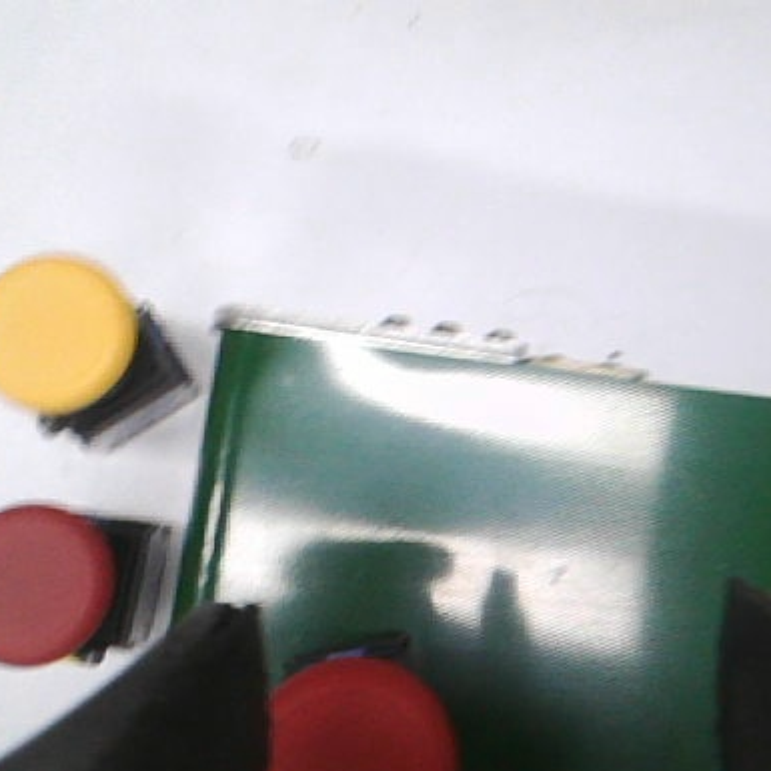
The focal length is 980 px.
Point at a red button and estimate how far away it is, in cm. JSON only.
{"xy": [31, 581], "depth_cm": 23.3}
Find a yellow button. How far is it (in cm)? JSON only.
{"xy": [57, 329], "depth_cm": 23.8}
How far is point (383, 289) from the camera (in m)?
0.322
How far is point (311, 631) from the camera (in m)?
0.243
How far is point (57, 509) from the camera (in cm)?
23.6
